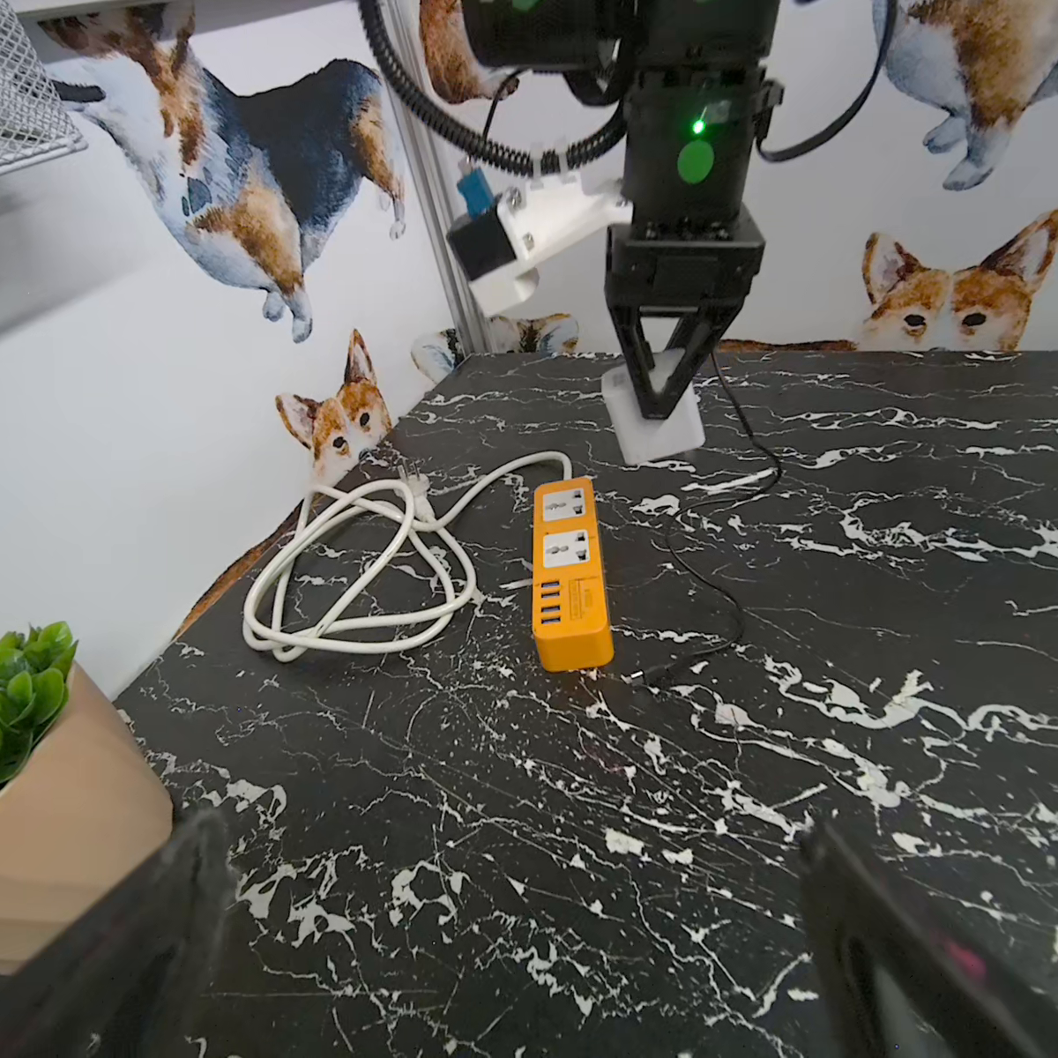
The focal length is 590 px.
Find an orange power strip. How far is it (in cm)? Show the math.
Pixel: (572, 619)
Endpoints: (534, 579), (602, 571)
Apparent size = sqrt((602 - 534)^2 + (579 - 571)^2) = 68 px
Actual size ≈ 4.7 cm
Depth = focal length * actual size / apparent size = 590 * 4.7 / 68 = 40.8 cm
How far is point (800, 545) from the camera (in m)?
0.426
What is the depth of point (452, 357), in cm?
85.3
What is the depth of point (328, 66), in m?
0.632
